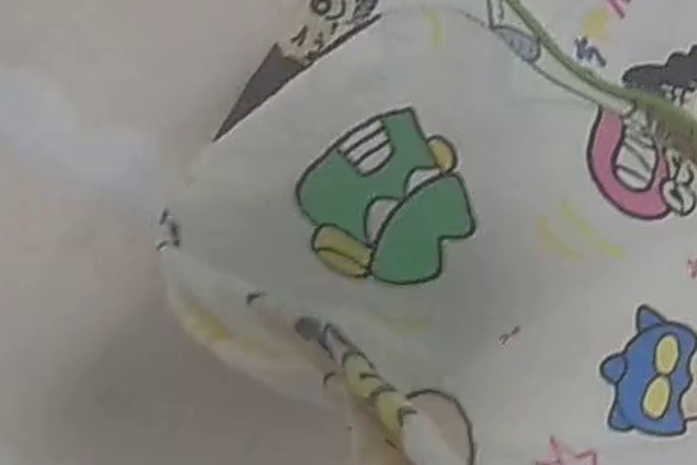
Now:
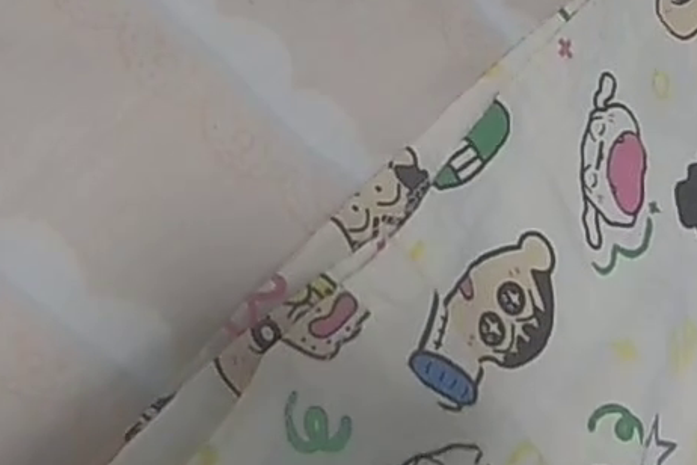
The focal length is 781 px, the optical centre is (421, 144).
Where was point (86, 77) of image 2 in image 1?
out of view
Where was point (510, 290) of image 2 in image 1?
out of view
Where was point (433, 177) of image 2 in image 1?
out of view
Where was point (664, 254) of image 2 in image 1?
out of view
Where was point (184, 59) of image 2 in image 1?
out of view
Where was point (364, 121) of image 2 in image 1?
out of view
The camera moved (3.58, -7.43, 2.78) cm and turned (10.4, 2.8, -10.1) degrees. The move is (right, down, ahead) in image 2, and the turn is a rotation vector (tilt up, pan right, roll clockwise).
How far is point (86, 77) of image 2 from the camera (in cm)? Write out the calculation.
In image 1: out of view, so can't triangulate
Estimated depth: about 18.6 cm
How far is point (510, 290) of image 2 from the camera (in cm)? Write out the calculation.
In image 1: out of view, so can't triangulate
Estimated depth: about 23.7 cm
